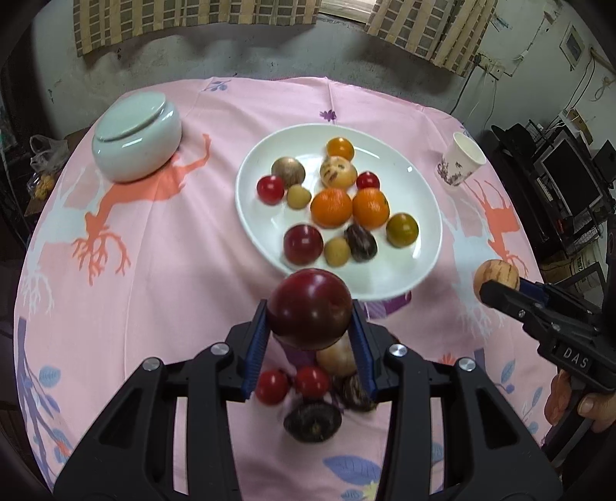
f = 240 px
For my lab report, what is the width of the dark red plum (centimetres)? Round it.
4
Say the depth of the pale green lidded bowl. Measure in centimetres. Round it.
21
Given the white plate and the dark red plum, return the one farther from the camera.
white plate
